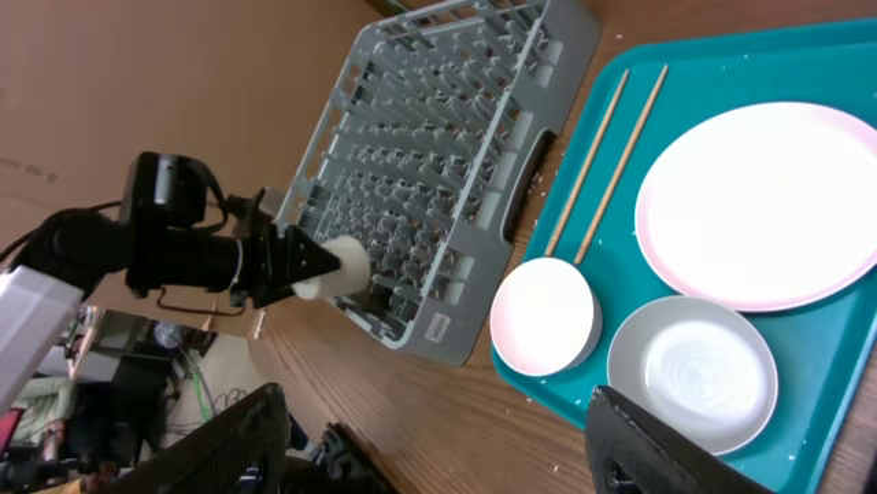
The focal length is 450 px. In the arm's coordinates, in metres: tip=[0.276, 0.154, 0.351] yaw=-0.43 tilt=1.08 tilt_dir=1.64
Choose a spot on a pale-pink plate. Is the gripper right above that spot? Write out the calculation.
Pale-pink plate: at (757, 201)
Going straight down, the gripper lands at: (743, 446)
Offset right in the picture ~ 0.057 m
Offset up in the picture ~ 0.193 m
Picture right, in the arm's axes = (cos(yaw), sin(yaw)) = (cos(-0.43), sin(-0.43)) = (0.909, -0.417)
Picture up, in the arm's axes = (-sin(yaw), cos(yaw)) = (0.417, 0.909)
Move = offset right * picture right + offset up * picture up = 0.057 * (0.909, -0.417) + 0.193 * (0.417, 0.909) = (0.132, 0.152) m
New position = tip + move = (0.276, 0.154) + (0.132, 0.152) = (0.408, 0.306) m
Distance to move = sqrt(0.132**2 + 0.152**2) = 0.201 m
Lined up (within 0.02 m)? 0.201 >= 0.02, so no
